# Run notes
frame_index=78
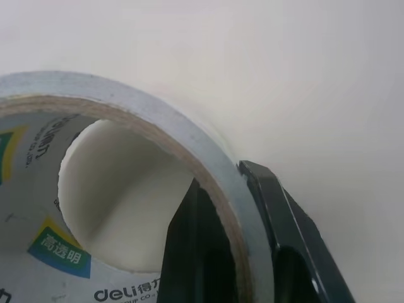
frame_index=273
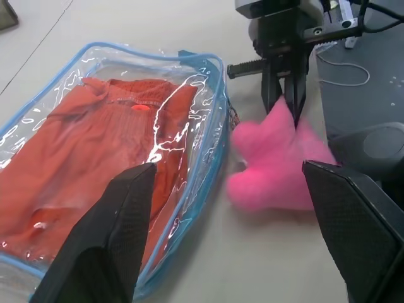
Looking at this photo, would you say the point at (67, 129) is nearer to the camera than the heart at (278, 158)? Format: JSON {"answer": false}
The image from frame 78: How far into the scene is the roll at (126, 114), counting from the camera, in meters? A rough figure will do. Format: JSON {"answer_m": 0.06}
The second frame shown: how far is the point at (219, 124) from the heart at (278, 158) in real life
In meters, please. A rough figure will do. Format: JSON {"answer_m": 0.07}
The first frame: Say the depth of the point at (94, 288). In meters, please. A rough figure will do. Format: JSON {"answer_m": 0.09}
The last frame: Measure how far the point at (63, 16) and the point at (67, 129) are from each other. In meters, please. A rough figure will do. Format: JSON {"answer_m": 0.31}
